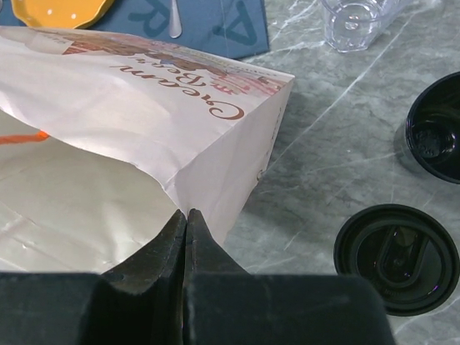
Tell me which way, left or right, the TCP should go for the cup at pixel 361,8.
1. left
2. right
2. right
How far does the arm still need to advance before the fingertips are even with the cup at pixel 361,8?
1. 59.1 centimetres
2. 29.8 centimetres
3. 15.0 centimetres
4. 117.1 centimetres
2. 29.8 centimetres
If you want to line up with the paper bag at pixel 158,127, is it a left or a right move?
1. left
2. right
1. left
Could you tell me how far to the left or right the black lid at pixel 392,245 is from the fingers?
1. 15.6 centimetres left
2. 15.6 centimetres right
2. 15.6 centimetres right
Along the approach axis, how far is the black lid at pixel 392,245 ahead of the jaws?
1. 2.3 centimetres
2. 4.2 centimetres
2. 4.2 centimetres
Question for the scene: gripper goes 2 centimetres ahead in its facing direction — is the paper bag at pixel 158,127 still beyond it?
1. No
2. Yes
2. Yes
